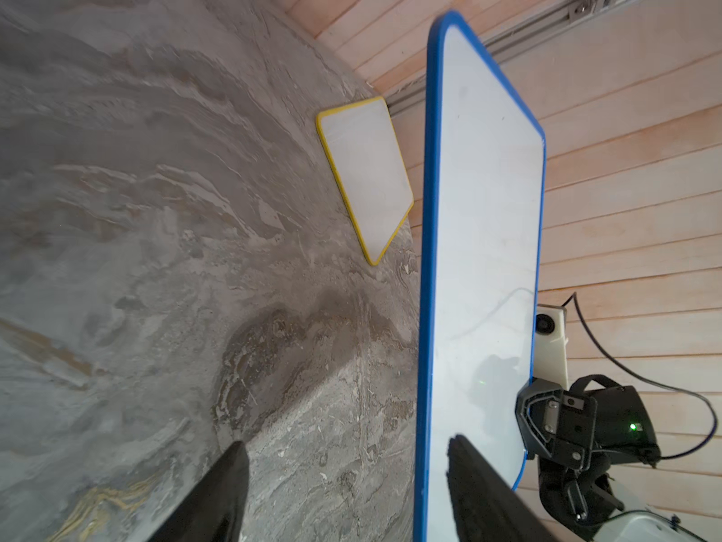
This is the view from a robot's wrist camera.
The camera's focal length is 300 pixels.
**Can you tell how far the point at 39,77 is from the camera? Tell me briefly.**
15.5 centimeters, roughly.

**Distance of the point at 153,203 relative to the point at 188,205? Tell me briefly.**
Best guess: 2.4 centimeters.

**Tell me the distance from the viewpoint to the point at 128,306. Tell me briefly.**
Looks like 17.4 centimeters.

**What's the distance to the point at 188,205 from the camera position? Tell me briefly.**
Close to 21.7 centimeters.

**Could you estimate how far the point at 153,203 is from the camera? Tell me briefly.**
Estimated at 19.6 centimeters.

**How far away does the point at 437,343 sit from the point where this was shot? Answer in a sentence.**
Its depth is about 14.2 centimeters.

